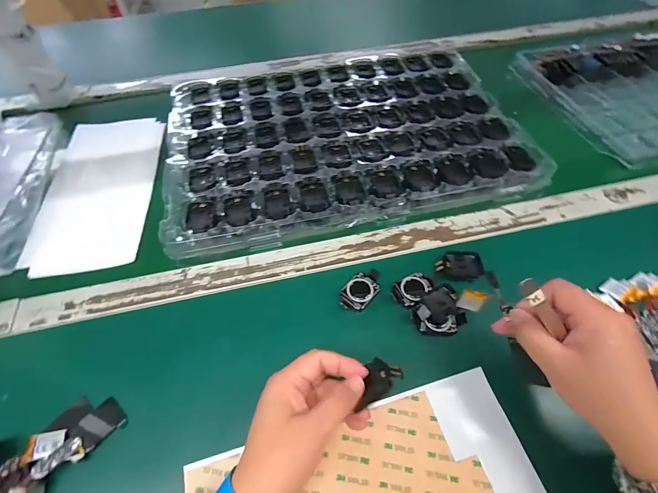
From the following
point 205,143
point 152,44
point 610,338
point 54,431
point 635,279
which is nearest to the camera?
point 610,338

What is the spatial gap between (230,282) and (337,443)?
0.653ft

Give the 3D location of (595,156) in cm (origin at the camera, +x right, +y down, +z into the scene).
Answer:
(40.8, -13.8, 50.4)

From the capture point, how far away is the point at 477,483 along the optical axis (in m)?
0.271

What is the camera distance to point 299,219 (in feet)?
1.337

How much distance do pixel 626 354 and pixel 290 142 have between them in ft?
1.371

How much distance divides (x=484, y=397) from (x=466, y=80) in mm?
479

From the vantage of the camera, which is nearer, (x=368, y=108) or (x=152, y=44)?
(x=368, y=108)

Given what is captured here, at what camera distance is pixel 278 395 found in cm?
23.7

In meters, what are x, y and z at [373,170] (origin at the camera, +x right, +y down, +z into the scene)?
(0.058, -0.101, 0.436)

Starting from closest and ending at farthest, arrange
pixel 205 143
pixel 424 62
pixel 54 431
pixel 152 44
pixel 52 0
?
1. pixel 54 431
2. pixel 205 143
3. pixel 424 62
4. pixel 52 0
5. pixel 152 44

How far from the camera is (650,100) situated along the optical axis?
0.558m

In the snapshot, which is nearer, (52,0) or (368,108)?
(368,108)

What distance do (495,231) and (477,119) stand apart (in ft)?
0.603

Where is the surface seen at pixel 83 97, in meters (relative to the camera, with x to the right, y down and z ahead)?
(-0.444, -0.270, 0.597)

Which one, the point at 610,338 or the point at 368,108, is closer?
the point at 610,338

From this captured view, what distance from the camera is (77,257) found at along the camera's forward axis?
43.8 centimetres

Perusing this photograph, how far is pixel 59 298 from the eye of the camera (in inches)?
14.27

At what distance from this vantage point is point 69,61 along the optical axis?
1.703m

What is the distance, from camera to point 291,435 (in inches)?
8.41

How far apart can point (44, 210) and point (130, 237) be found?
109mm

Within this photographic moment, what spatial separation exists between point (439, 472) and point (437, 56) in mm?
625

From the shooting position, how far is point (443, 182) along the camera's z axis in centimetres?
41.8
